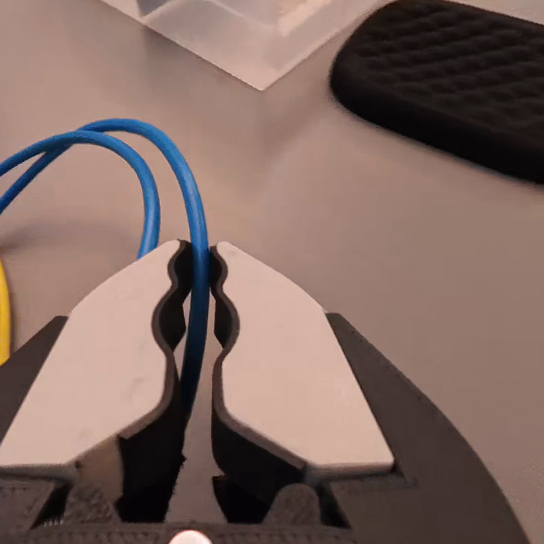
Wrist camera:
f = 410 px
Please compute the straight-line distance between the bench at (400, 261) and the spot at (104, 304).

18.3cm

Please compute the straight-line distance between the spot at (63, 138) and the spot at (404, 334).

19.3cm

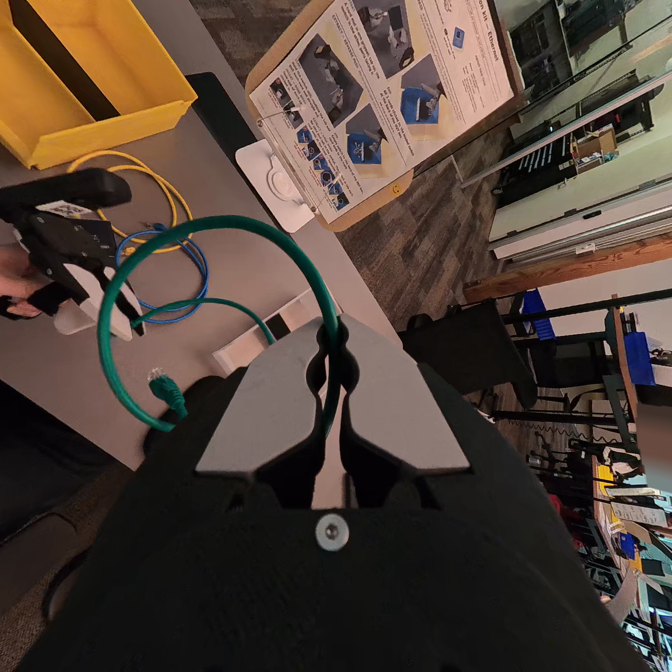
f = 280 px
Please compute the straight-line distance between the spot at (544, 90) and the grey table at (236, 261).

719.2cm

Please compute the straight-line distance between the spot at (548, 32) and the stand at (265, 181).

694.4cm

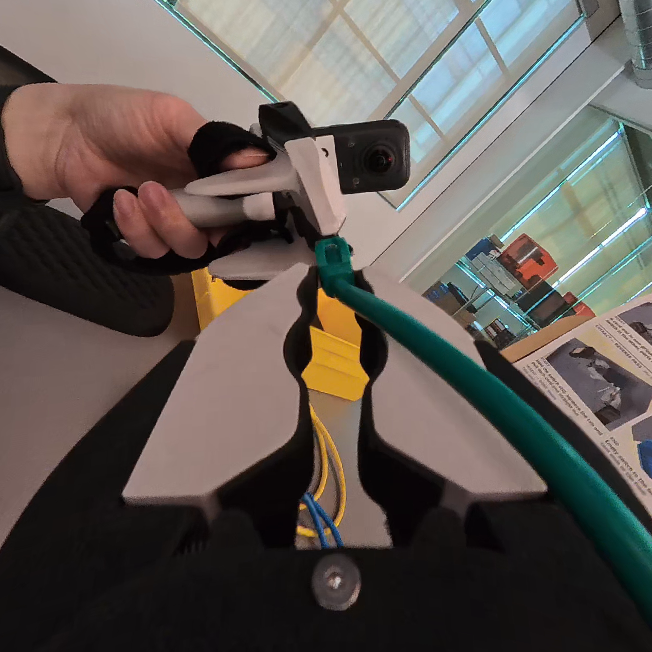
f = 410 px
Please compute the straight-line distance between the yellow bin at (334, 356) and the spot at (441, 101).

333.0cm

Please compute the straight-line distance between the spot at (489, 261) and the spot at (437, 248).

49.0cm

